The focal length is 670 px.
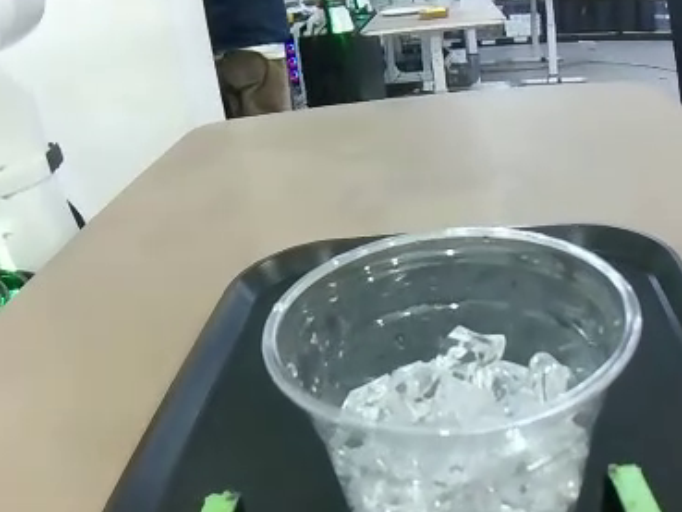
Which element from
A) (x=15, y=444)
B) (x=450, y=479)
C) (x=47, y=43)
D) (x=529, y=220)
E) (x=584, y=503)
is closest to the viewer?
(x=450, y=479)

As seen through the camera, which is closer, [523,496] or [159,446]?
[523,496]

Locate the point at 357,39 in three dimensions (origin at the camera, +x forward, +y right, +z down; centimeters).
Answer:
(292.9, 7.1, -97.4)

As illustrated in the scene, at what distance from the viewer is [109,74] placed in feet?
5.969

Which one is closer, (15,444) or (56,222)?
(15,444)

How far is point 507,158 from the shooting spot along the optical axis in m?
0.549

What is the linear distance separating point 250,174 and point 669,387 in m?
0.458

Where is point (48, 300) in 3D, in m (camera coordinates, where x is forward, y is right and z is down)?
(0.457, -0.212, 0.031)

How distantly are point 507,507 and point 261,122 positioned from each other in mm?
713

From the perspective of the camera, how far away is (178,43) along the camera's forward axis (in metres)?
1.786

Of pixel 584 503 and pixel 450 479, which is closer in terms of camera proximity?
pixel 450 479

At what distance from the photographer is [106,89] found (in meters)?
1.841

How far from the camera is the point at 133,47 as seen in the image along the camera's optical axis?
178.4 cm

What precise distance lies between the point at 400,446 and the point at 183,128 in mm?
1862

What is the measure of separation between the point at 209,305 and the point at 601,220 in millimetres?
249

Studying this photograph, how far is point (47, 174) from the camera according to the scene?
736 millimetres

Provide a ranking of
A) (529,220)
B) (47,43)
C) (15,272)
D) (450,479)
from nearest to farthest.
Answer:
(450,479) → (529,220) → (15,272) → (47,43)

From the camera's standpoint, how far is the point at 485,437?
0.135 m

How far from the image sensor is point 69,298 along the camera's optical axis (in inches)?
17.63

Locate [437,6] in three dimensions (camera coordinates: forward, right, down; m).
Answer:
(3.247, 0.481, -1.271)

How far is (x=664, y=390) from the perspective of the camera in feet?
0.805

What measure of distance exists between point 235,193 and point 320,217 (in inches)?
4.97

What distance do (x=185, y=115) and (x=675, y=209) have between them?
1.662 m
